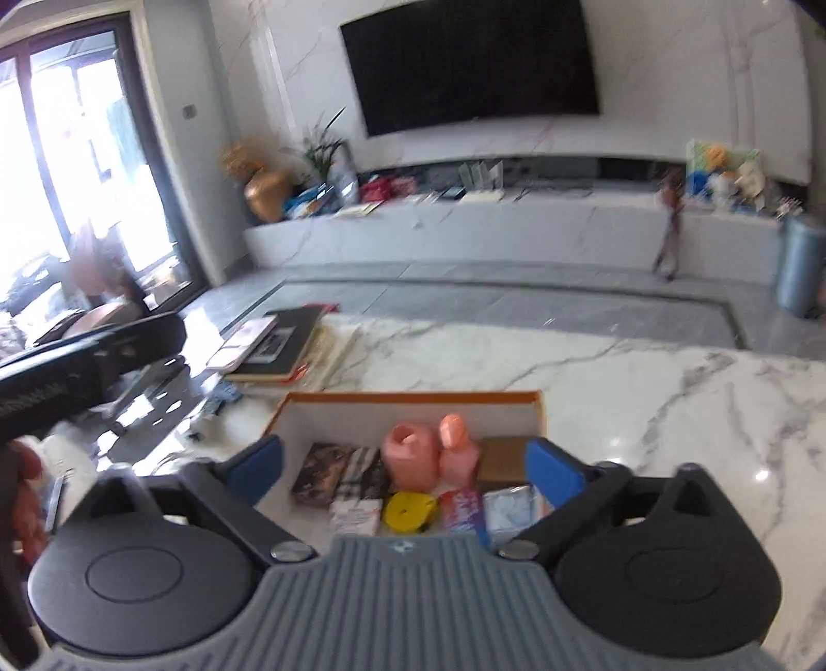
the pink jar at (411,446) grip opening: 62 mm
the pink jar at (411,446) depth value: 406 mm
